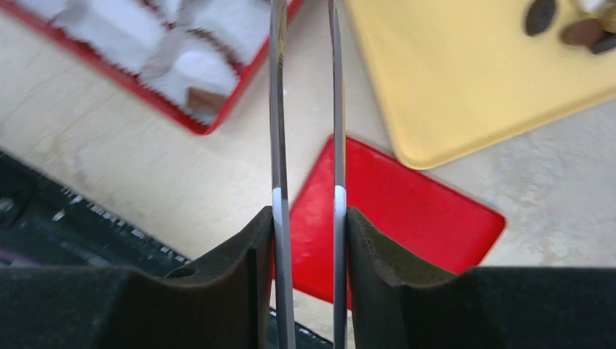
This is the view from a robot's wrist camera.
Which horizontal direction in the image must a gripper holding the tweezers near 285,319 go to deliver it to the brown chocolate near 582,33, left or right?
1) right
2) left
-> 1
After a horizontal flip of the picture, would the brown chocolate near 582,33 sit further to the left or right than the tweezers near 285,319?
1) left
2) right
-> 1
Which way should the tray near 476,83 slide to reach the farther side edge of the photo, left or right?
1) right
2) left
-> 2
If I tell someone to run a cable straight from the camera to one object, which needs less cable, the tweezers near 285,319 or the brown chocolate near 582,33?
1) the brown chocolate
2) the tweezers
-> 2
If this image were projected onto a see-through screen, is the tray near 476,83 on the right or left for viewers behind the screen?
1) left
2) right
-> 1
